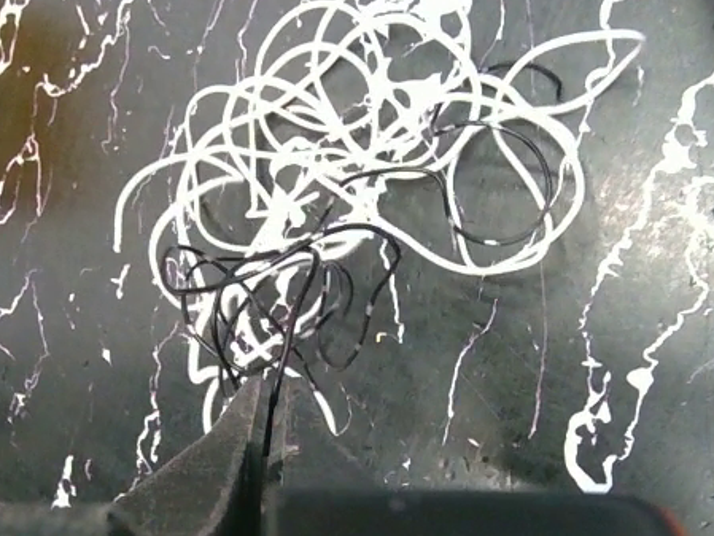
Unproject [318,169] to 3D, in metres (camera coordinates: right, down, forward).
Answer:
(-0.015, -0.038, 0.269)

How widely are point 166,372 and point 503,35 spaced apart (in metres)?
0.19

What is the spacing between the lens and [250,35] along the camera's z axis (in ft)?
0.94

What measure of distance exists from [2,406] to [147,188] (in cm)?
13.7

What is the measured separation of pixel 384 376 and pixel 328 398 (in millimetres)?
24

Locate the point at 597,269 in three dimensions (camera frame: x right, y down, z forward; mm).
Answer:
(76, 1, 227)

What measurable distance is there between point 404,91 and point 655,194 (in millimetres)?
93

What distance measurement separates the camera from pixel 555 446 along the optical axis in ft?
0.74

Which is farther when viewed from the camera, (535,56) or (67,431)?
(67,431)

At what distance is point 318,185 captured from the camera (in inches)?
10.57

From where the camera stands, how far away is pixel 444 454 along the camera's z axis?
241mm

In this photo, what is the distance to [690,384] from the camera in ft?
0.70

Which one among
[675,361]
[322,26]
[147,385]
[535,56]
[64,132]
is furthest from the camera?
[64,132]

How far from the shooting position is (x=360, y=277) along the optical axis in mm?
259

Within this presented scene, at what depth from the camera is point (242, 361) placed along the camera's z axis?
27.6cm

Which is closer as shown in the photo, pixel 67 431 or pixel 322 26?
pixel 322 26

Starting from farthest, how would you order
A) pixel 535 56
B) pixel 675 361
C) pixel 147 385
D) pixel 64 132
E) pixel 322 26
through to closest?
pixel 64 132 > pixel 147 385 > pixel 322 26 > pixel 535 56 > pixel 675 361

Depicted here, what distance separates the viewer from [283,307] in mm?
270

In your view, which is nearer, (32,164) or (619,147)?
(619,147)

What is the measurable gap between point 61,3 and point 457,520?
0.36m

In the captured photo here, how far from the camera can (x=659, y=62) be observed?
22.5 cm

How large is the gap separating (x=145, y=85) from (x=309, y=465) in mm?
257

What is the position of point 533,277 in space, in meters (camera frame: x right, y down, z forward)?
(0.058, 0.003, 0.234)
